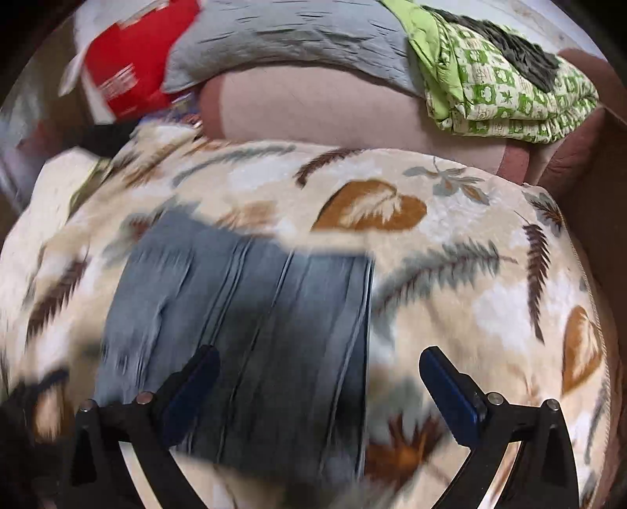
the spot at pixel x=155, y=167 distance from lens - 37 centimetres.
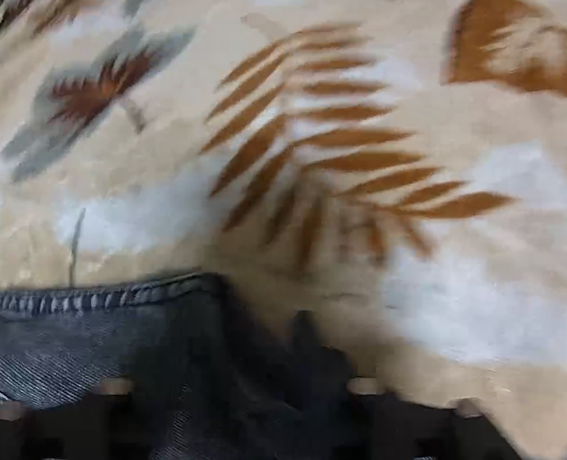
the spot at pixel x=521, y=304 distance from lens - 12 centimetres.
